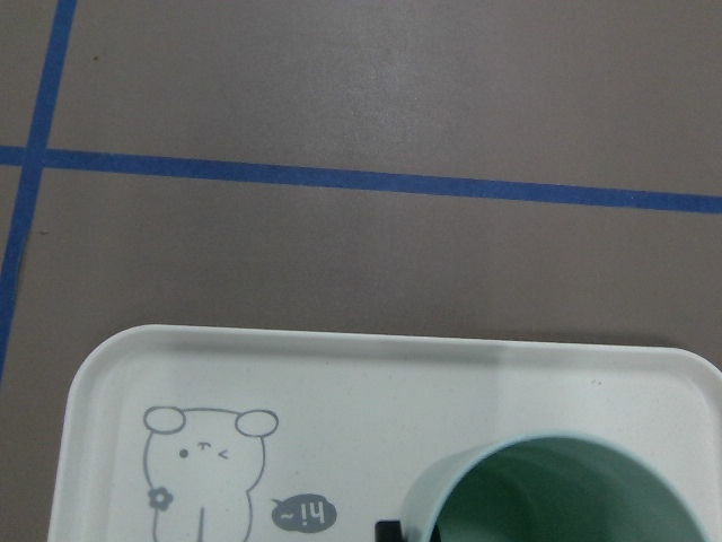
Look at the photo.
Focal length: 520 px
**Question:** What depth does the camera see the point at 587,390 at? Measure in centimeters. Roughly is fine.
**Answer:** 25 cm

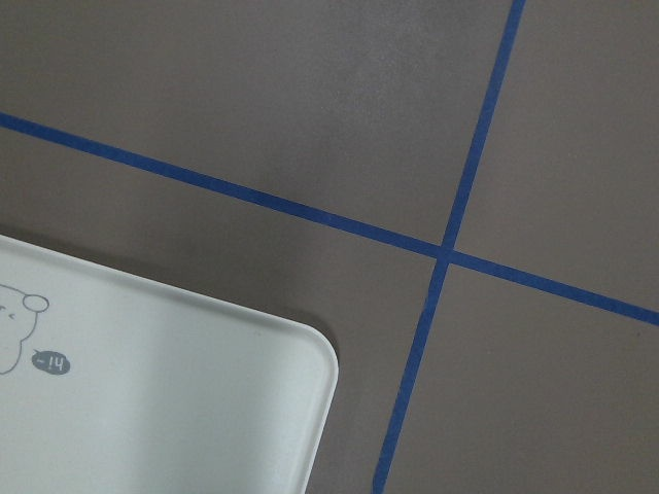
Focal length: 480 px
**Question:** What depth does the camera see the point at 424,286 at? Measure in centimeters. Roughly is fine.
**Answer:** 36 cm

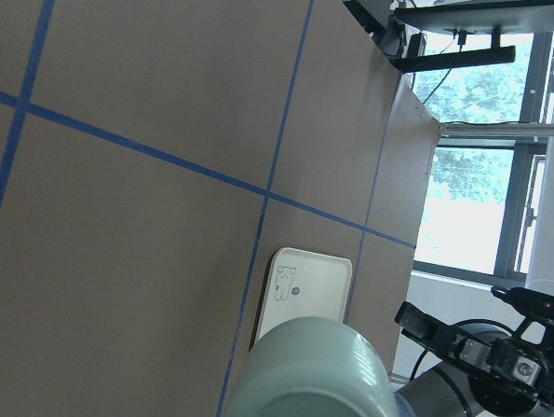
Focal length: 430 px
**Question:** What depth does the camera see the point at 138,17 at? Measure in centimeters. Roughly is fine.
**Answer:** 50 cm

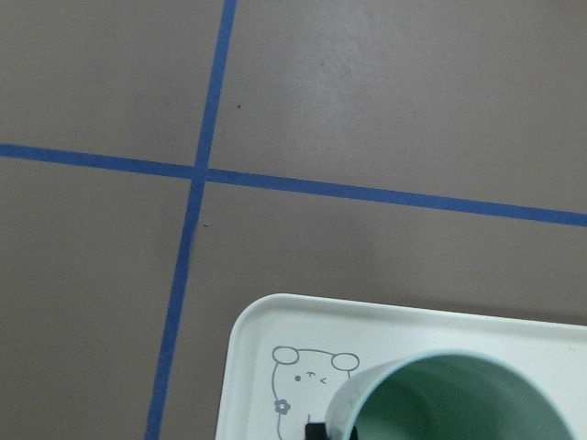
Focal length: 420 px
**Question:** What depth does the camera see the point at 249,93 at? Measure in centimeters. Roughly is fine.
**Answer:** 33 cm

